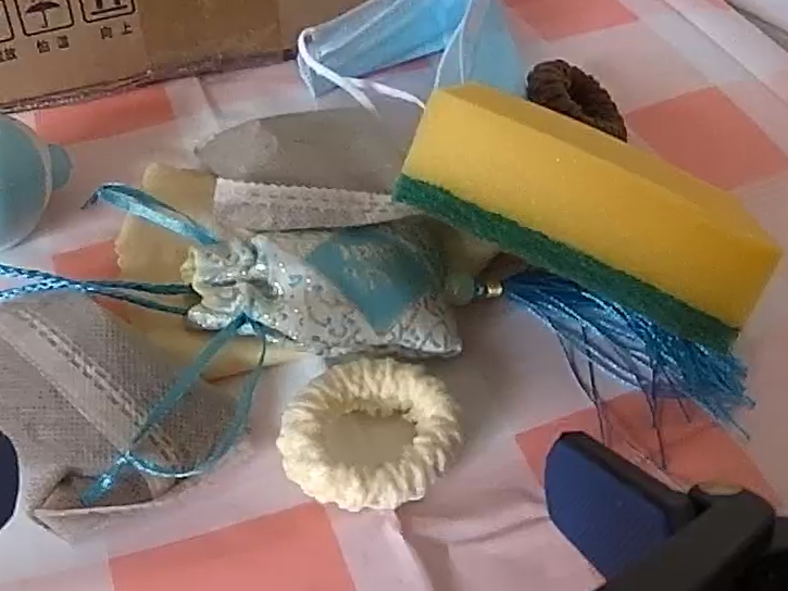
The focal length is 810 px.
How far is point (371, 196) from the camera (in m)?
0.23
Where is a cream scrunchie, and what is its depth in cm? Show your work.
Pixel: (361, 387)
Endpoints: (279, 435), (460, 435)
Size in the image = 460 - 279 = 181 px
Real size: about 4.5 cm
Distance from the camera = focal length * real size / size in the image = 810 * 4.5 / 181 = 20.1 cm
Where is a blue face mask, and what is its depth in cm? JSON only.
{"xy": [440, 4], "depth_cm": 30.4}
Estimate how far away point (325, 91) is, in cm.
31.5
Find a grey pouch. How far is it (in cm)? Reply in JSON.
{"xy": [313, 166], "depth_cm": 23.5}
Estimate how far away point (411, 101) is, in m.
0.29
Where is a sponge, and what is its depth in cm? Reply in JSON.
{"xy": [585, 205], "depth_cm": 18.9}
